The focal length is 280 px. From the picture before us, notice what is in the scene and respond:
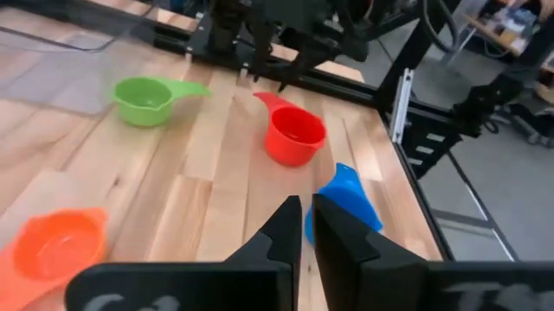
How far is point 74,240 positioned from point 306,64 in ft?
0.994

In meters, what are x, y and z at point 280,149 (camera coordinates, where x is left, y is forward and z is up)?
(-0.002, 0.392, 0.014)

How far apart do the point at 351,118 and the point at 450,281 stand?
1.846 ft

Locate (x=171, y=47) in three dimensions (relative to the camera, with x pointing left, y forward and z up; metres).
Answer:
(0.208, 0.537, 0.216)

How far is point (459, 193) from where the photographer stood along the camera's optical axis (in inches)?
85.36

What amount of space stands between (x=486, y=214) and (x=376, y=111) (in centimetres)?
199.8

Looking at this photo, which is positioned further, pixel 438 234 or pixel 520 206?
pixel 520 206

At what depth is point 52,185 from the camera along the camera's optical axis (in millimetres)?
286

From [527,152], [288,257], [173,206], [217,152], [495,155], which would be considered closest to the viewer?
[288,257]

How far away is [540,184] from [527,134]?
1.040 m

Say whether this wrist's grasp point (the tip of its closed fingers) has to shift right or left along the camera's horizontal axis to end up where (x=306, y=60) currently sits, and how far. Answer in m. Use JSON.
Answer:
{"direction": "right", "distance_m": 0.022}

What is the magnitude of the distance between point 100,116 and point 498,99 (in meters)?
0.757

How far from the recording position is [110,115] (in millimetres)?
379

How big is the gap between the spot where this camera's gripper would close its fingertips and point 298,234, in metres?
0.037

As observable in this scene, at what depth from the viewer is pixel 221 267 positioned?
35 millimetres

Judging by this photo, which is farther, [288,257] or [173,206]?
[173,206]

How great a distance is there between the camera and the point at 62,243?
0.241 metres

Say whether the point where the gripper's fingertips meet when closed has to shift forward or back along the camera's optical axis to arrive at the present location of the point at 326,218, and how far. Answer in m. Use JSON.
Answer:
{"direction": "back", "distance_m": 0.027}

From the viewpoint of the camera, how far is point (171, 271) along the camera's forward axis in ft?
0.115

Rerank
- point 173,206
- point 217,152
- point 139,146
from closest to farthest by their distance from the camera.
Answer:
point 173,206, point 139,146, point 217,152

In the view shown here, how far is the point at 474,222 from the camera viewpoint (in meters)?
1.961

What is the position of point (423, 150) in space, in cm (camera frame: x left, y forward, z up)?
(-36.8, 71.3, 2.0)

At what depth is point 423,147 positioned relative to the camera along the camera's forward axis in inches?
27.72

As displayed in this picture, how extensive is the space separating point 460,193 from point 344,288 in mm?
2546

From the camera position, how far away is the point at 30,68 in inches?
15.44

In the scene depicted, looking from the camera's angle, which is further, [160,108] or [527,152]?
[527,152]

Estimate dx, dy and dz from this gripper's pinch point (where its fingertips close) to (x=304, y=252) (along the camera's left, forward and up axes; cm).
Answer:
(-1.8, 21.2, -8.9)
